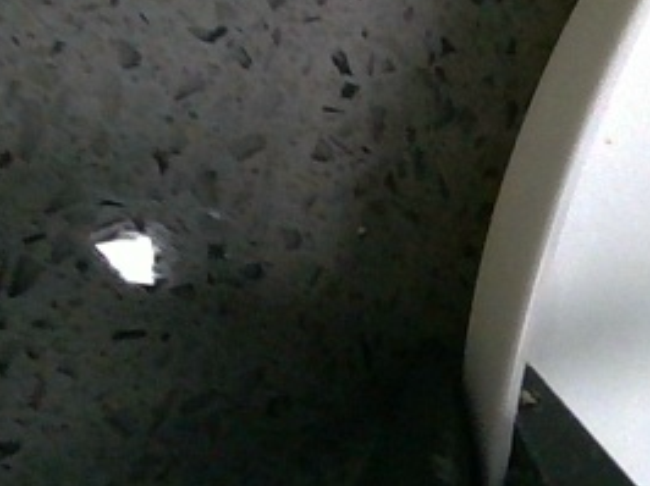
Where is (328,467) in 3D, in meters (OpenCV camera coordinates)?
(0.000, 0.023, 0.102)

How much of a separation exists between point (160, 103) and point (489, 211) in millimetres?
40

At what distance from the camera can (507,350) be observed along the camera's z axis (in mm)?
83

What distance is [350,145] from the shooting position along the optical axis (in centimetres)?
9.6

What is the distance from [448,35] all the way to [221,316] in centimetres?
3.7

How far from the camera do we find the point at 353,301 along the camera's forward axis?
0.327 feet

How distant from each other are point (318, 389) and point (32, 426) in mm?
28

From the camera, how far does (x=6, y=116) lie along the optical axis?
3.08 inches

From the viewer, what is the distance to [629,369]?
110 mm

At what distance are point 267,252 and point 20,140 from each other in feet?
0.08

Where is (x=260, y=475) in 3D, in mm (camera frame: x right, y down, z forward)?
(-6, 23, 98)

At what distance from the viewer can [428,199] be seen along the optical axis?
0.335 ft

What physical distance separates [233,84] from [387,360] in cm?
3.4

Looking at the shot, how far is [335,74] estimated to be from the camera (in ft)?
0.31

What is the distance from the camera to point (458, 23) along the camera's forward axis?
0.328ft

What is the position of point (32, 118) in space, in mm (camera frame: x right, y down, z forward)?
(-24, -10, 79)

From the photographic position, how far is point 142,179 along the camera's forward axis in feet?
0.28
